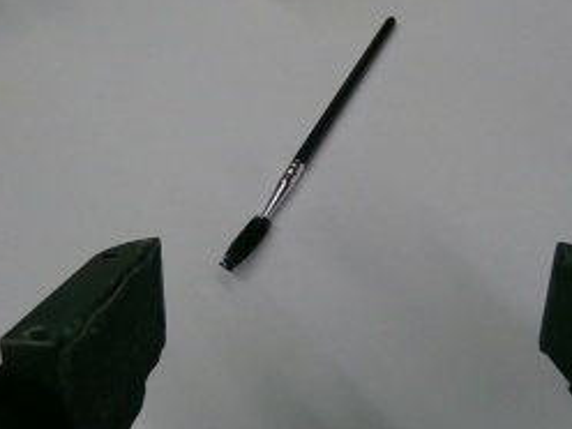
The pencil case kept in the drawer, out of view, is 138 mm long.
**Question:** Check whether the distance from the camera to the spot at (x=296, y=139) is below 0.1 m. Return a boolean.
**Answer:** False

**Question:** How much distance separates the camera from the thin spoolie brush at (x=312, y=148)? Measure in metres.
**Answer:** 0.209 m

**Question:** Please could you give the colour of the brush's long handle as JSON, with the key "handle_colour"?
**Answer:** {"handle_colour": "black"}

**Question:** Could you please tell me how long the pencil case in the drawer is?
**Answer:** 138 mm

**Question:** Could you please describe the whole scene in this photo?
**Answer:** A slim spoolie brush with a black handle, a shiny silver metal collar and dark bristles lies diagonally on a plain pale grey surface. Two dark gripper jaws reach in from the lower left and the right edge. Nothing else is lying on the surface.

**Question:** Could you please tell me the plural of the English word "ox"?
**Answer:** Oxen

**Question:** Estimate the distance from the camera to the spot at (x=130, y=54). Measure in metres.
**Answer:** 0.271 m

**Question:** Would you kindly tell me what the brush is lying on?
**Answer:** The brush is lying on a plain, flat surface.

